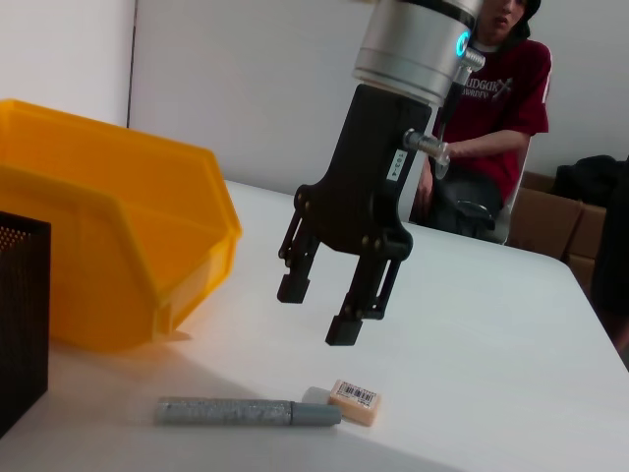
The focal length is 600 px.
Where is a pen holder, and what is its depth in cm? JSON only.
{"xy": [25, 238], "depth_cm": 29.8}
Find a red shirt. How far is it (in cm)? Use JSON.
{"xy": [505, 93], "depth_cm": 201.9}
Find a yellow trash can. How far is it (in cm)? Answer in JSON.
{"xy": [136, 206], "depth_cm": 48.3}
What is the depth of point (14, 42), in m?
0.534
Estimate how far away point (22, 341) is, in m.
0.319
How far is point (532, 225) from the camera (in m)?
2.620
